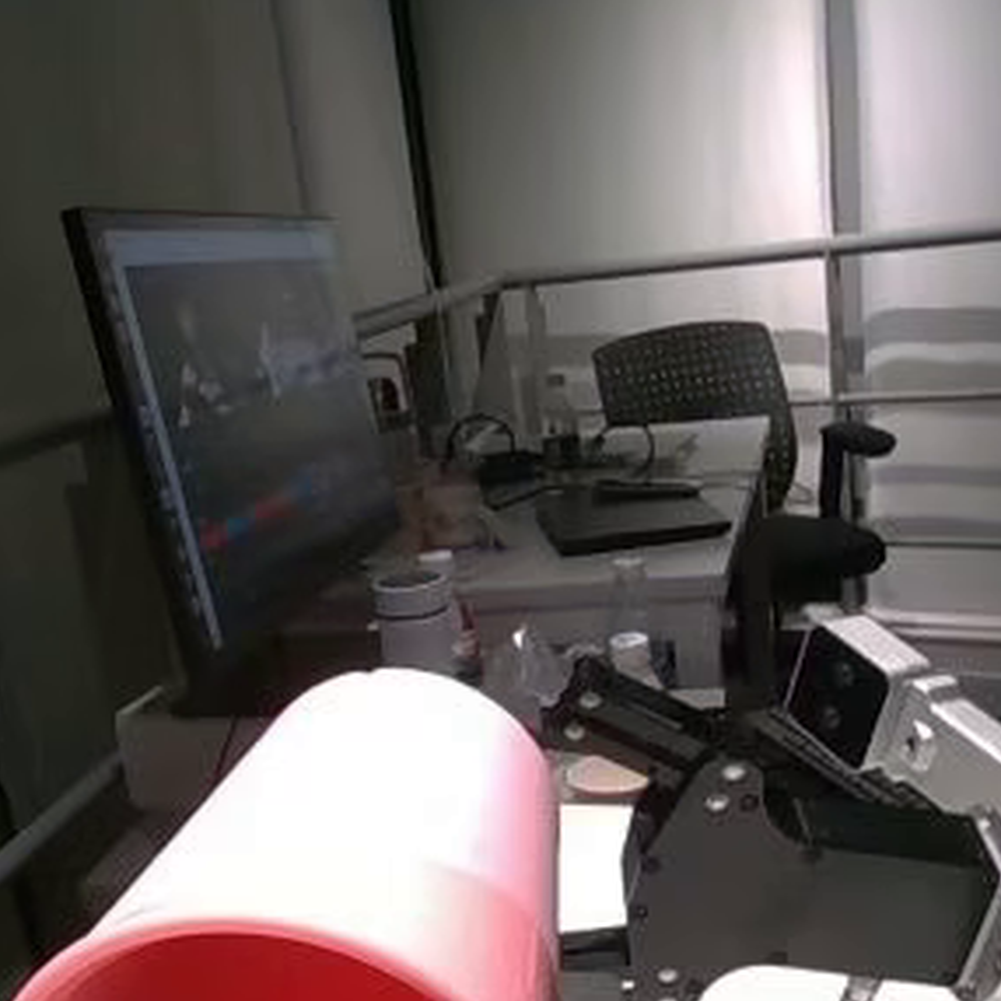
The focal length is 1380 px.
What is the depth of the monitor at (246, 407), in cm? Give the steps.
Real span ≈ 36.1 cm
Opposite edges: (195, 217), (299, 606)
Span in the image = sqrt((299 - 195)^2 + (606 - 217)^2) = 403 px
Depth = focal length * real span / span in the image = 1380 * 36.1 / 403 = 123.6 cm
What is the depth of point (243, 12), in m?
2.362
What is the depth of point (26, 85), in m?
1.654
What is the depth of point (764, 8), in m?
2.952
